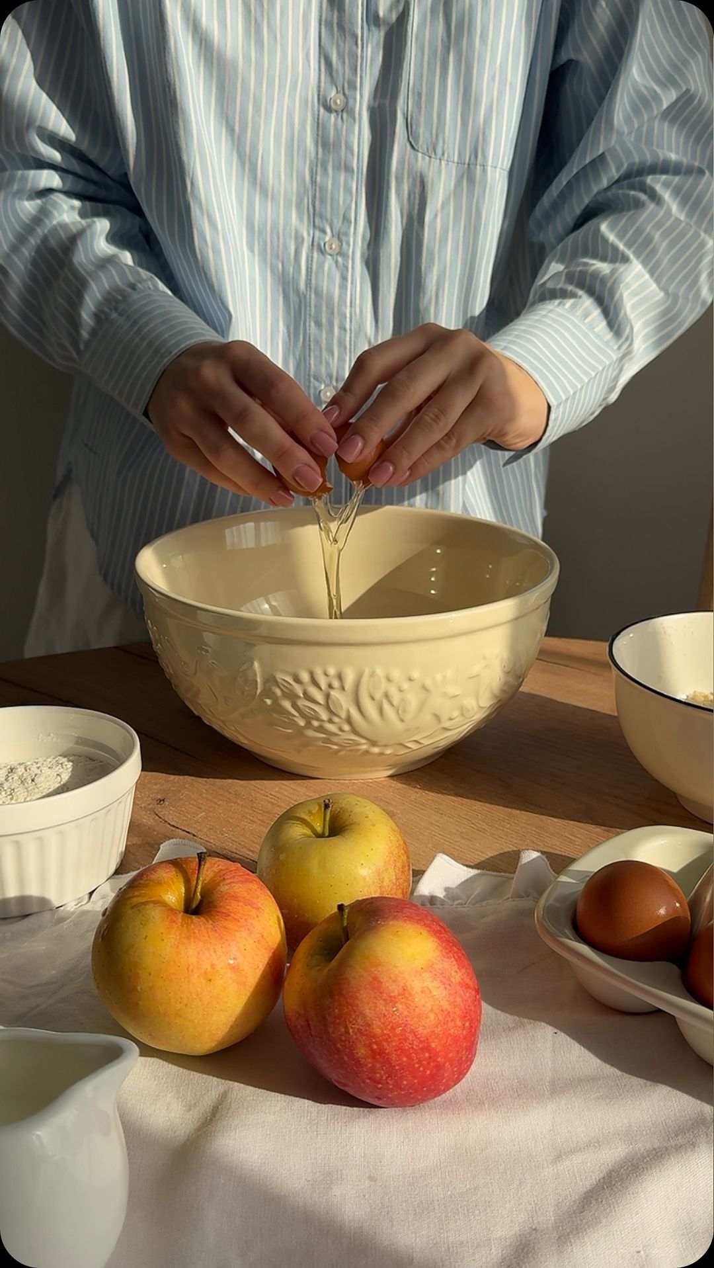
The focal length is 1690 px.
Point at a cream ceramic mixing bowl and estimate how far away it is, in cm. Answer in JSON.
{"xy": [360, 662], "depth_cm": 88.7}
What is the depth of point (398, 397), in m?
0.985
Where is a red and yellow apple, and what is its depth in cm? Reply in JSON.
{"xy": [385, 1002], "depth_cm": 67.8}
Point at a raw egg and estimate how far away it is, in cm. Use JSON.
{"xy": [633, 912], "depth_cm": 72.5}
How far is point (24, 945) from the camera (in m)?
0.787
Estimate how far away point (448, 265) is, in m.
1.228
